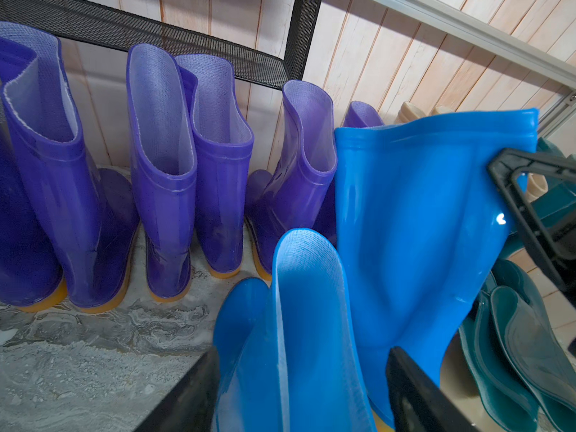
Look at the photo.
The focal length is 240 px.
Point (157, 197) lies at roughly 184 millimeters from the camera.
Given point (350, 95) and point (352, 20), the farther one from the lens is point (350, 95).
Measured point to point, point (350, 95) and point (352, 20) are 118 millimeters apart.
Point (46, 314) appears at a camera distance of 324 millimeters.
